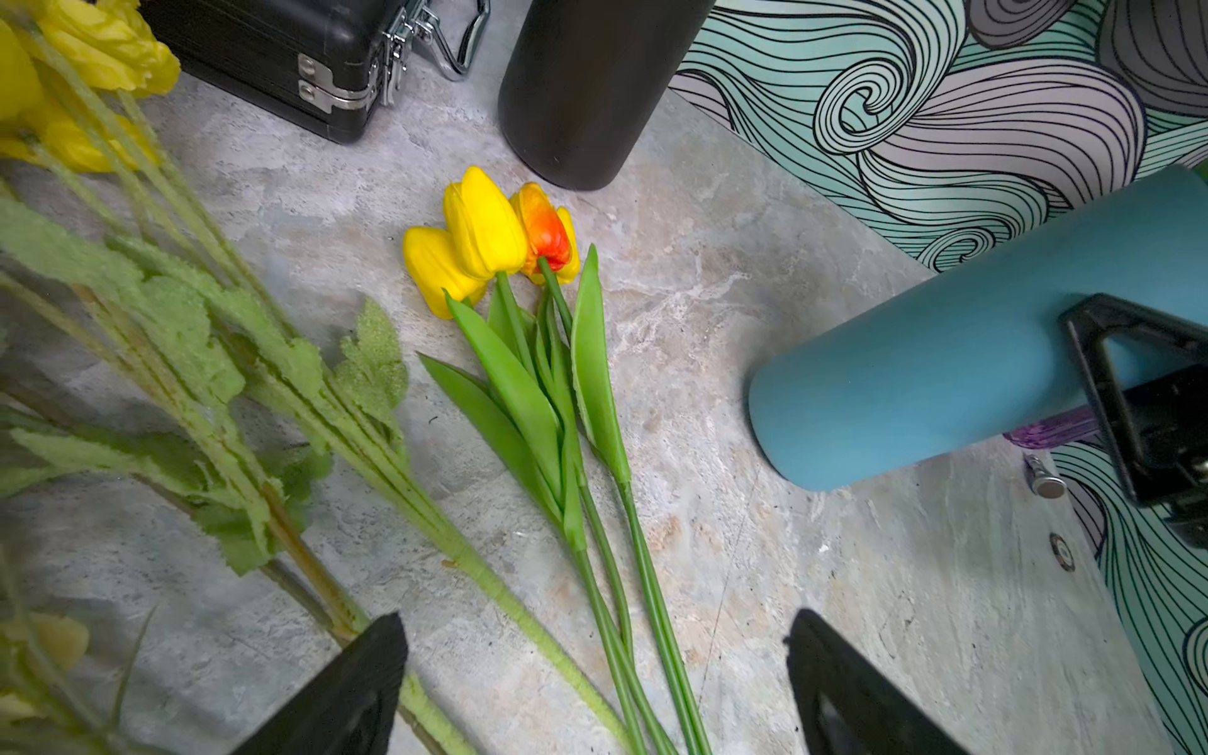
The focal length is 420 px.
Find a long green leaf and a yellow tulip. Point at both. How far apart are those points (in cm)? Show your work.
Long green leaf: at (589, 350), depth ≈ 22.8 cm
Yellow tulip: at (484, 224), depth ≈ 19.2 cm
Difference in the image plane ≈ 6.9 cm
Depth difference = 22.8 − 19.2 = 3.6 cm
Distance = √(difference in the image plane² + depth difference²) = √(6.9² + 3.6²) = 7.8 cm
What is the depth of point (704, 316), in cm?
34.6
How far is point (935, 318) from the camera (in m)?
0.226
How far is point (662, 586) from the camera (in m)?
0.241
